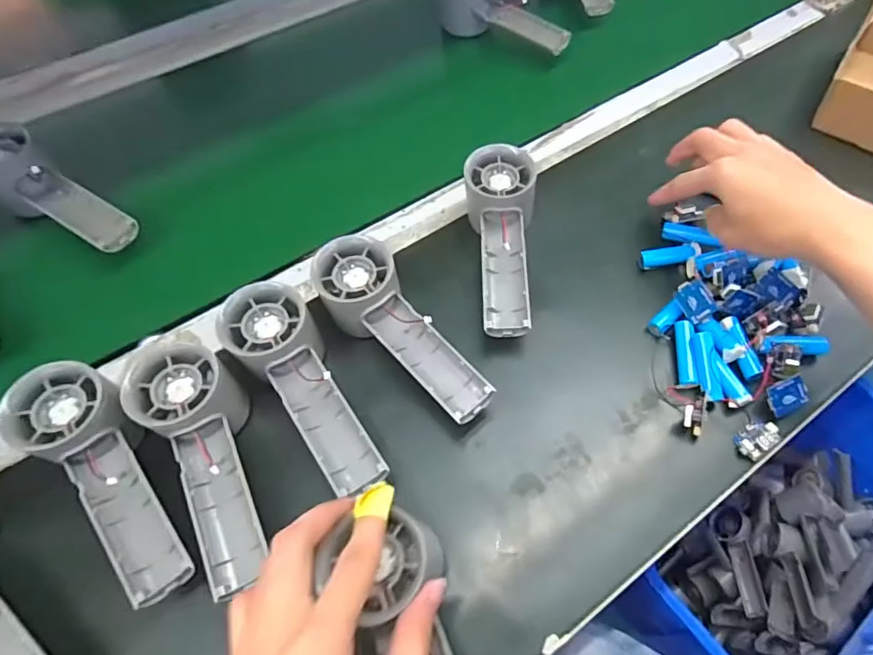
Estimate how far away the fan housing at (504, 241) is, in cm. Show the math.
Endpoints: (499, 143), (499, 338)
Real span ≈ 15.7 cm
Span in pixels = 338 - 143 = 195 px
Focal length ≈ 540 px
Depth = focal length × real span / span in pixels = 540 × 15.7 / 195 = 43.5 cm
